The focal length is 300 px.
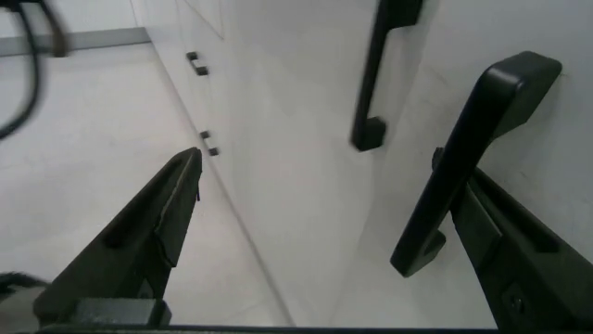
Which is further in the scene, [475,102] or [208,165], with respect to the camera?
[208,165]

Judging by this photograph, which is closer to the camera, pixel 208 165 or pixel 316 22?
pixel 316 22

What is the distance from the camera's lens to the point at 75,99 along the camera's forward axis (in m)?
1.34

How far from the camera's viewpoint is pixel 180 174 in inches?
4.10

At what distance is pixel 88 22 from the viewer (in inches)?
63.00

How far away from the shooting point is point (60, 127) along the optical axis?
1.19m

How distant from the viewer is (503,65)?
0.09 m

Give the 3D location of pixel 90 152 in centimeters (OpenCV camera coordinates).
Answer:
(-72.2, -4.0, 108.8)

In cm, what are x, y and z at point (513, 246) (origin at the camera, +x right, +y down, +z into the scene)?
(5.7, 2.1, 7.8)

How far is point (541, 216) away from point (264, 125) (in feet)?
1.07

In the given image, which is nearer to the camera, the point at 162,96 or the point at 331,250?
the point at 331,250

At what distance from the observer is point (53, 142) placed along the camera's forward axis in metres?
1.12

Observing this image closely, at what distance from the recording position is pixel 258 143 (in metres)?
0.46

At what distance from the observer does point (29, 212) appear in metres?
0.89

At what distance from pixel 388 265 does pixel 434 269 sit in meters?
0.05

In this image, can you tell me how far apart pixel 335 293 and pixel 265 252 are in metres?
0.28

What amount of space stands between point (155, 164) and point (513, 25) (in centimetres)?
108.6

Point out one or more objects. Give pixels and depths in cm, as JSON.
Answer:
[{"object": "door handle", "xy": [466, 136], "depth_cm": 10.0}]
